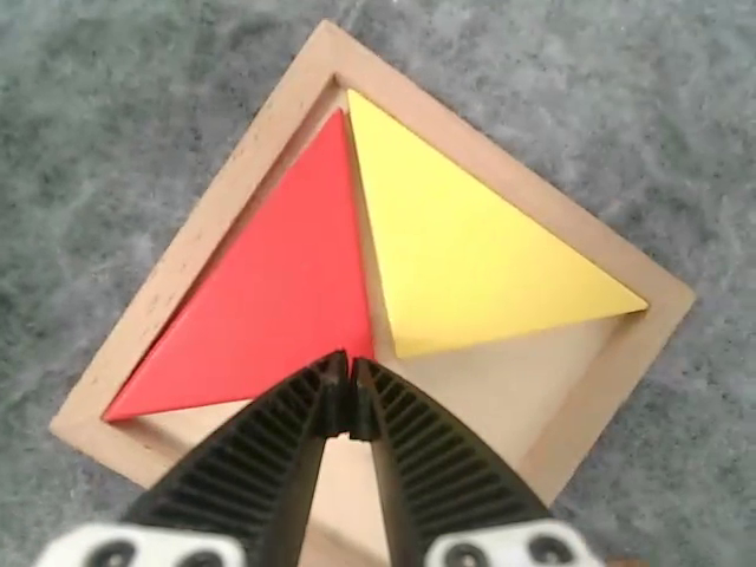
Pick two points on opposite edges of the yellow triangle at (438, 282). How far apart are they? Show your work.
True span ≈ 4.6 cm
Edges: (395, 343), (500, 196)
Span in the image = √((500 - 395)² + (343 - 196)²) = 181 px
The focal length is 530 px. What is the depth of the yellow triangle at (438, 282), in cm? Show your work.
Depth = focal length × true span / span in the image = 530 × 4.6 / 181 = 13.5 cm
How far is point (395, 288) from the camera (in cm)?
13.5
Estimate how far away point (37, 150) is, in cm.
13.4
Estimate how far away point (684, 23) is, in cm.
14.3
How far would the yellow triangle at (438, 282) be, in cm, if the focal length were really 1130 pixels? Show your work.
Depth = focal length × true span / span in the image = 1130 × 4.6 / 181 = 28.7 cm
